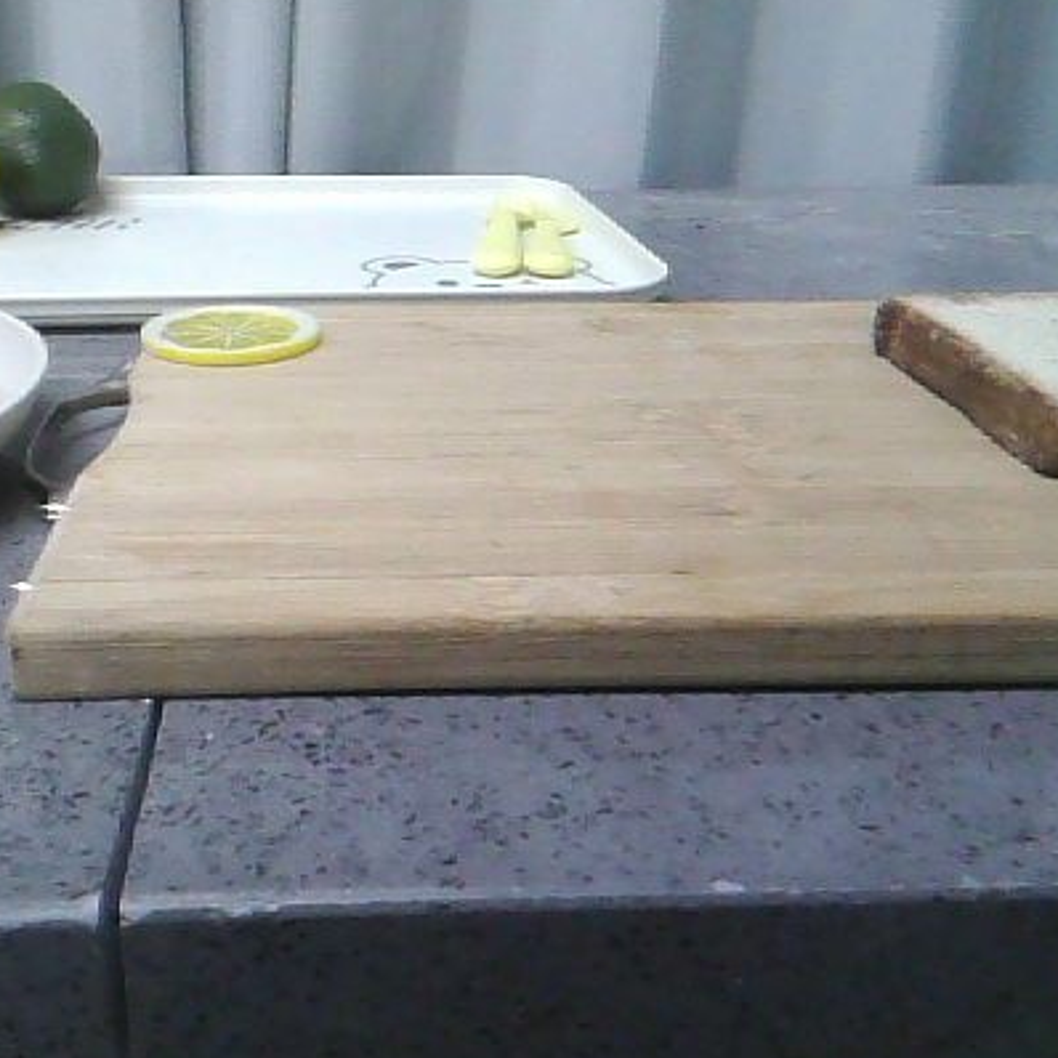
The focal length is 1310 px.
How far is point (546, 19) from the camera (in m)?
0.80
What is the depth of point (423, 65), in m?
0.82
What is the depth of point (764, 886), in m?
0.21
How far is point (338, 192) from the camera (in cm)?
73.4
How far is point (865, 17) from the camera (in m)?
0.80
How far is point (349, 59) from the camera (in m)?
0.78
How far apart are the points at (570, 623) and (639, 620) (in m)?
0.01
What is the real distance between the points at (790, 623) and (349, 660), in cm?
8.7
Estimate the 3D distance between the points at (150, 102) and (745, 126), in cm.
38.8
